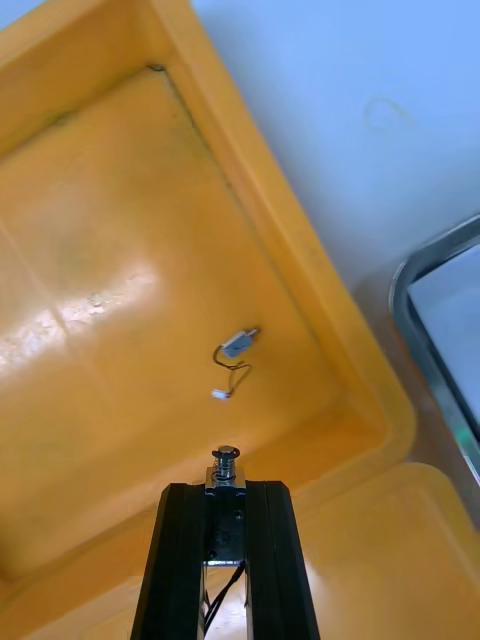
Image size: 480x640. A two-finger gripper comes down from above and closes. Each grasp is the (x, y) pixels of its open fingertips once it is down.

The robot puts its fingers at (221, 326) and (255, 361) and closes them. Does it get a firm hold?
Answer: Yes

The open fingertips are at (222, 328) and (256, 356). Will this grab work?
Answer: Yes

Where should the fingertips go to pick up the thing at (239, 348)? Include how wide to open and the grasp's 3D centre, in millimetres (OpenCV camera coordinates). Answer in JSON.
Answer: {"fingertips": [[221, 326], [255, 361]], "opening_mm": 35, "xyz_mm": [6, 24, 279]}

